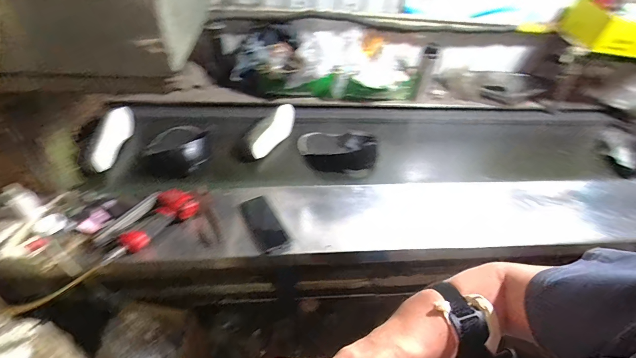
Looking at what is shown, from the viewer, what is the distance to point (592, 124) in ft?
4.243

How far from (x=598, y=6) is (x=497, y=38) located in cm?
29.3

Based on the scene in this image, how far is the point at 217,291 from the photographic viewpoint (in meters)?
1.382

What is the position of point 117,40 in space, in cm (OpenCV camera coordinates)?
(-38.8, -26.7, 62.2)

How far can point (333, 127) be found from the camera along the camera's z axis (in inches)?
48.73

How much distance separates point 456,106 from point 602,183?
0.551 m

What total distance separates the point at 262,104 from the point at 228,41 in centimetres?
31.3

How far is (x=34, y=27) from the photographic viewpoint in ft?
1.931

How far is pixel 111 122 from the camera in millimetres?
1080

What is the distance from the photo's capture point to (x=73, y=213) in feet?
2.679

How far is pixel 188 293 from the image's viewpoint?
4.447ft

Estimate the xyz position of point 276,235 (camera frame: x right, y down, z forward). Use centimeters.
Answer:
(-10.6, 14.6, 82.2)

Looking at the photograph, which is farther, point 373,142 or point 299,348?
point 299,348

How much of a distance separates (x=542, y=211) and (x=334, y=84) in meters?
0.811

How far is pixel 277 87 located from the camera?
124.2 cm

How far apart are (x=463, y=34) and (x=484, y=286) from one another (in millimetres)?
1126

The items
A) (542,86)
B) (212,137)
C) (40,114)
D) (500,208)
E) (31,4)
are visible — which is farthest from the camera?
(542,86)

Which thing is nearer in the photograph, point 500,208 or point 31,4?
point 31,4

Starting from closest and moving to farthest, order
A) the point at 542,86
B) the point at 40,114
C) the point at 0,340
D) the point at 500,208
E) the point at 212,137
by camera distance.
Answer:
1. the point at 0,340
2. the point at 40,114
3. the point at 500,208
4. the point at 212,137
5. the point at 542,86

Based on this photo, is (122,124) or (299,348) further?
(299,348)

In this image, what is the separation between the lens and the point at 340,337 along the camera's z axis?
1.565m

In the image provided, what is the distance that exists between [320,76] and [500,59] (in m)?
0.794

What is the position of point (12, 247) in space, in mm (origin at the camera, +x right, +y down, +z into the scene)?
(-676, 151, 709)
